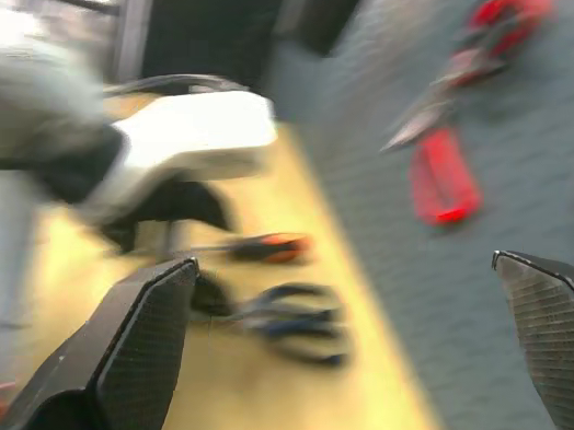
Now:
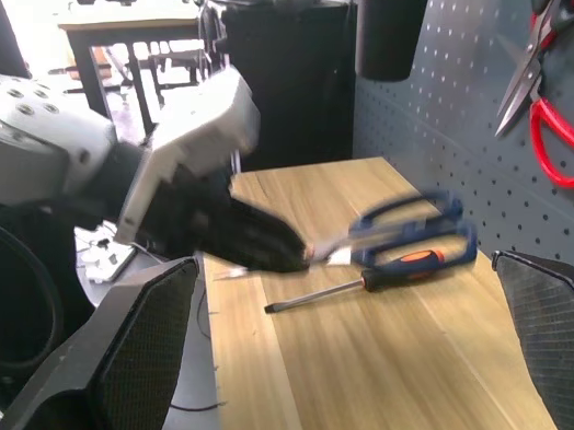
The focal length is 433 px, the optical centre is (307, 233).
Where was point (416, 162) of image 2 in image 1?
[311, 142]
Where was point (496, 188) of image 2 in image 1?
[376, 196]
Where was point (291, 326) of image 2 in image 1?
hidden
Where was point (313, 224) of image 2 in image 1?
hidden
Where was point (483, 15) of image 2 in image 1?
[417, 27]
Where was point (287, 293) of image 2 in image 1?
hidden
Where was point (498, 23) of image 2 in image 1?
[428, 41]
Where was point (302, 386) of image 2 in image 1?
hidden
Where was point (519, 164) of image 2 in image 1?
[403, 181]
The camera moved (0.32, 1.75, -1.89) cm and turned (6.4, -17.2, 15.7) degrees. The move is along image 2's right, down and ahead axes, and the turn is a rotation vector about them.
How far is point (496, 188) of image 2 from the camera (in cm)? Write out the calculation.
Match in image 1: (376, 196)
Lens distortion: small
Corrected for the turn = (376, 196) rotated by (-6.4, 17.2, -15.7) degrees = (511, 205)
Shift in y = 205 - 188 = 17 px
Pixels from centre = 205 - 233 = -28 px
Depth = (focal length * move down - pixels from centre * move ahead) / shift = (433 * 1.75 - (-28) * (-1.89)) / 17 = (757.75 - 52.92) / 17 = 704.83 / 17 = 41.5 cm
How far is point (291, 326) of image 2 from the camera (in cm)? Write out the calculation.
Match in image 1: hidden, so can't triangulate
Estimated depth: about 36.9 cm
